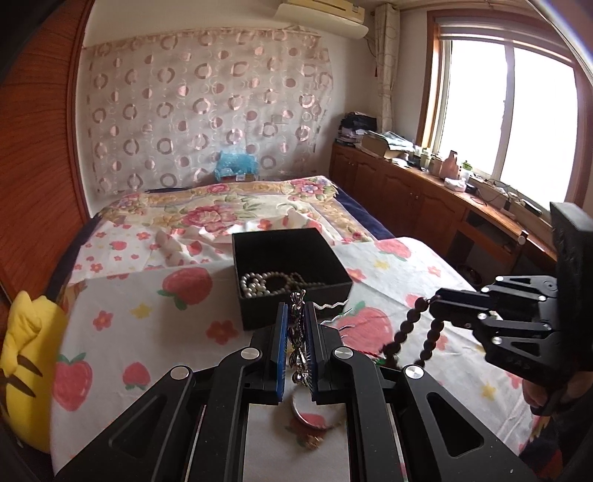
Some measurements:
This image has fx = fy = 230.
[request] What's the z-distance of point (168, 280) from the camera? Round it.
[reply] Looking through the camera, point (168, 280) is about 29 cm away.
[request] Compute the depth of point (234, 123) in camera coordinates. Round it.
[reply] From the lens, point (234, 123) is about 168 cm away.
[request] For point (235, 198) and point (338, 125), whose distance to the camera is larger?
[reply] Comparing point (235, 198) with point (338, 125), the object at greater depth is point (338, 125).
